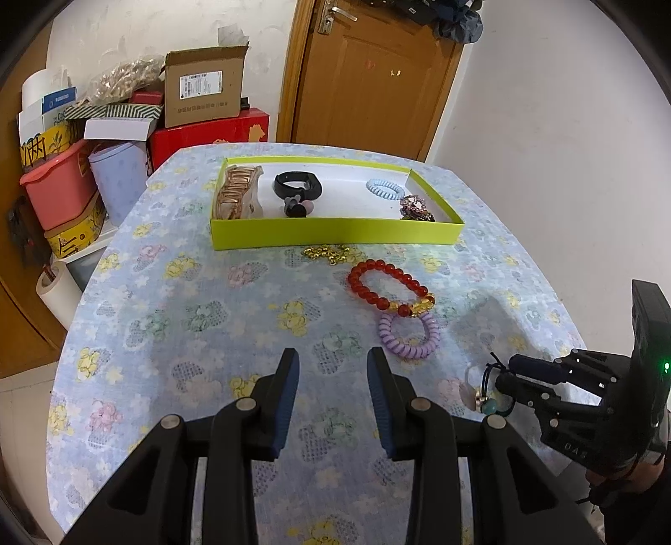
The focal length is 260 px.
Estimate the distance from the camera to the spot at <325, 273>. Measure in inches. Return JSON. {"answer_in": 8.8}
For this image, determine the depth of the spot at <127, 177>. Measure in inches. Return JSON. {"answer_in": 19.8}
From where the camera is, is the spot at <160, 122> the more distant one compared to the spot at <311, 128>? Return JSON. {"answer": false}
Of the spot at <148, 169> and the spot at <370, 134>, which has the smaller depth? Return JSON. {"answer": "spot at <148, 169>"}
is the camera less than 6in away from the spot at <371, 177>
Return JSON. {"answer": false}
